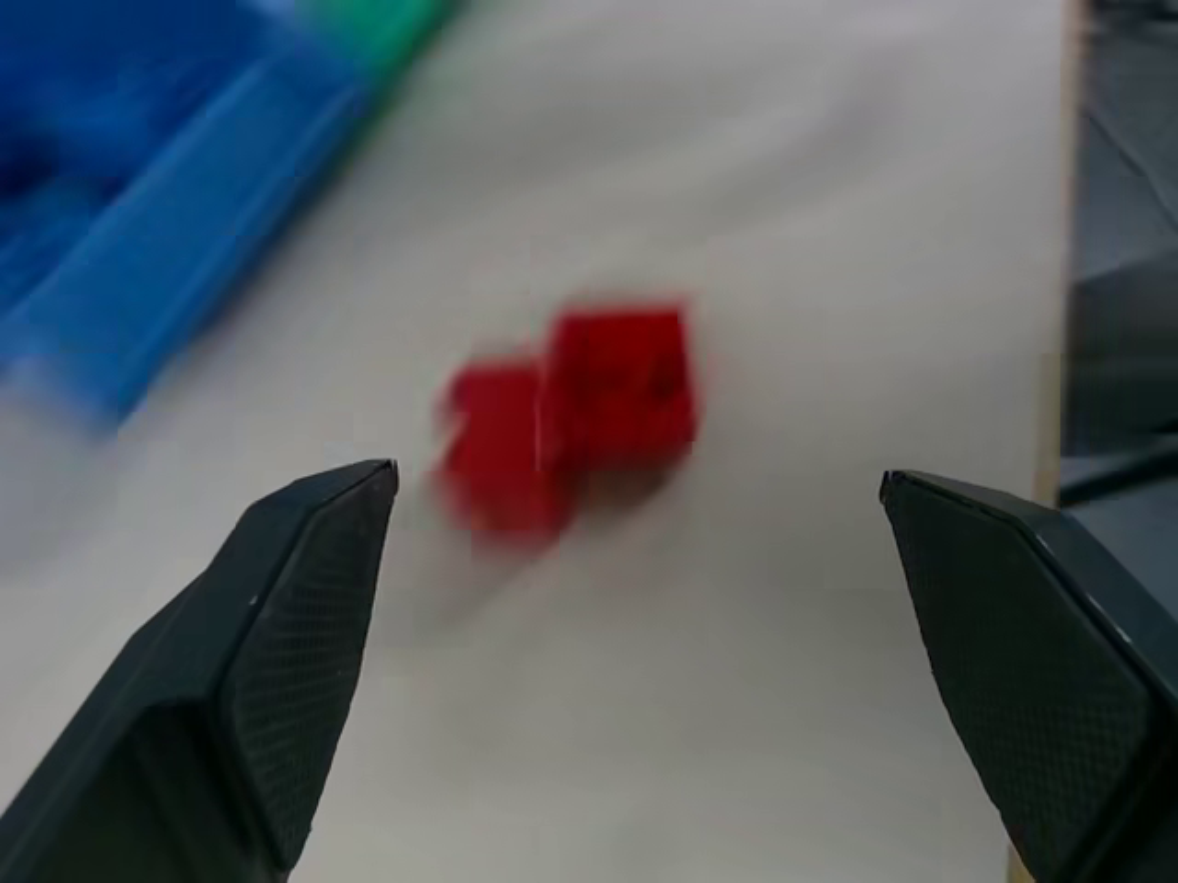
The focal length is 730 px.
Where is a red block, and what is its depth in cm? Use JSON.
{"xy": [619, 394], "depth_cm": 17.2}
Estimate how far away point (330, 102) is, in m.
0.22
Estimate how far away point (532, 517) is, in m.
0.17
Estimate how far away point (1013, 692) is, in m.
0.07
